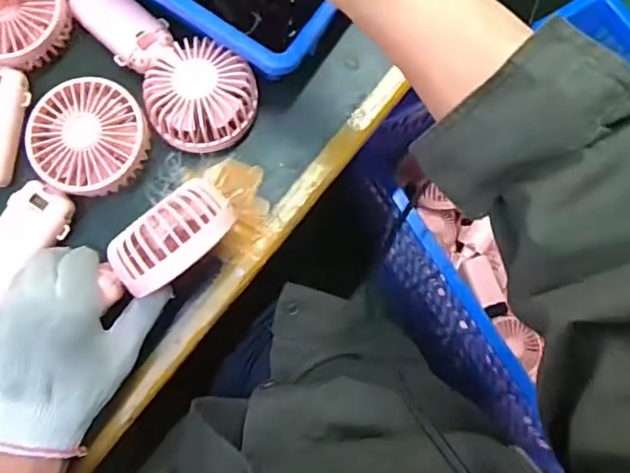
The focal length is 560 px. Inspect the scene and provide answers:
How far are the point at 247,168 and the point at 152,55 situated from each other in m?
0.118

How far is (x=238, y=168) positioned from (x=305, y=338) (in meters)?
0.177

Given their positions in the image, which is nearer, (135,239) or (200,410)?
(135,239)

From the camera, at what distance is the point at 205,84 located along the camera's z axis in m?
0.403

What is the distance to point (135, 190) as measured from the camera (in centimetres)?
43.3

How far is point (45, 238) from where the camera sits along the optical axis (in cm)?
39.5

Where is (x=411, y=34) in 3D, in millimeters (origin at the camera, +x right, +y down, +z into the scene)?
(51, -109, 295)

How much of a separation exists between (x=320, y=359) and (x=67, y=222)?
25.2 centimetres

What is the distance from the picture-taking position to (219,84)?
1.319ft

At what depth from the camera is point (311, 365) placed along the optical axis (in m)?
0.519

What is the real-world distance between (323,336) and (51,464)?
0.252m

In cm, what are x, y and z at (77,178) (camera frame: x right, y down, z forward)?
(-17.6, -4.3, 39.5)

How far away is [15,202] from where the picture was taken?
39.6cm

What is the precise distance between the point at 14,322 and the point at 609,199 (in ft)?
1.093

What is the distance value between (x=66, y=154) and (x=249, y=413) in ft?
0.804

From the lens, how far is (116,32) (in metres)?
0.432

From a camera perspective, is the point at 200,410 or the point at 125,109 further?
the point at 200,410

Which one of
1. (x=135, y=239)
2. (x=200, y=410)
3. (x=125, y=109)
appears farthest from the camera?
(x=200, y=410)

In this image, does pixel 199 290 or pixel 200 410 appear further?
pixel 200 410

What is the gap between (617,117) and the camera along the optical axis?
0.861 ft

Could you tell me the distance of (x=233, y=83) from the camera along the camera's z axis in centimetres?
40.9

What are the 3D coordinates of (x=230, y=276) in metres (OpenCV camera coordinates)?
(-0.067, 0.029, 0.428)

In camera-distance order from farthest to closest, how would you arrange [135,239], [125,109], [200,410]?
1. [200,410]
2. [125,109]
3. [135,239]
